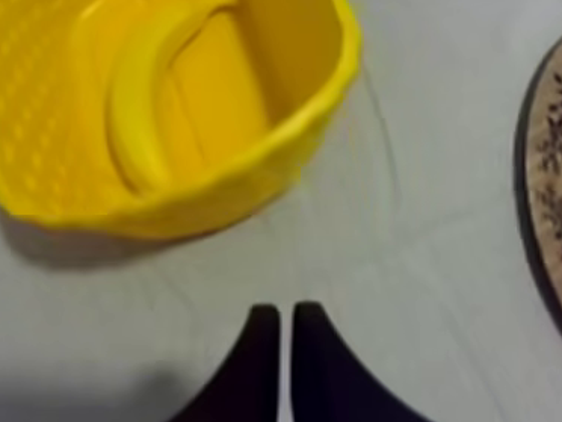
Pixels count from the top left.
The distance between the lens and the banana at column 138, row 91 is 0.366 metres.
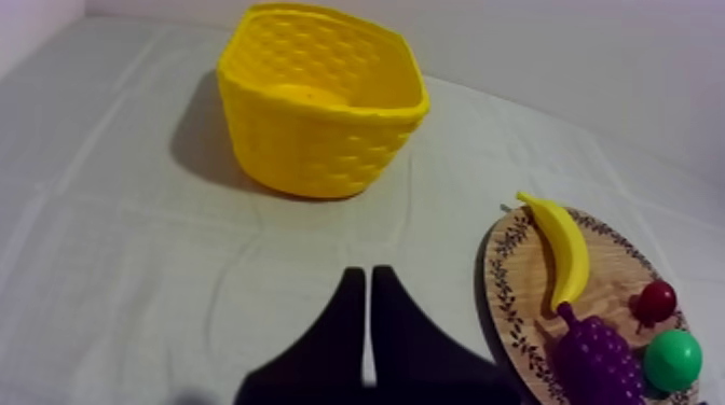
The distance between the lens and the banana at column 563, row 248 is 0.410 metres.
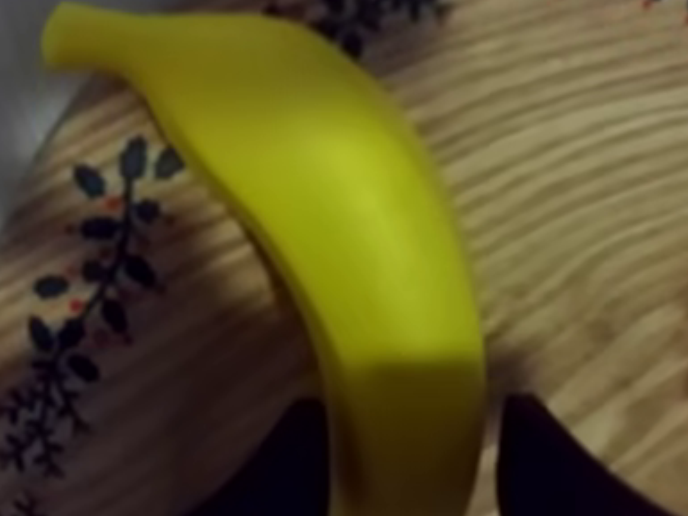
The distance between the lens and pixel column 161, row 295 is 0.141 metres.
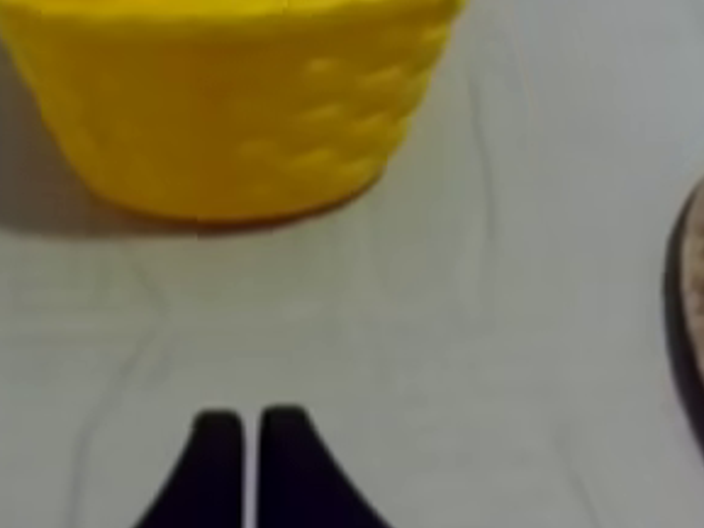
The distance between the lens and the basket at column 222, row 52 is 0.315 metres.
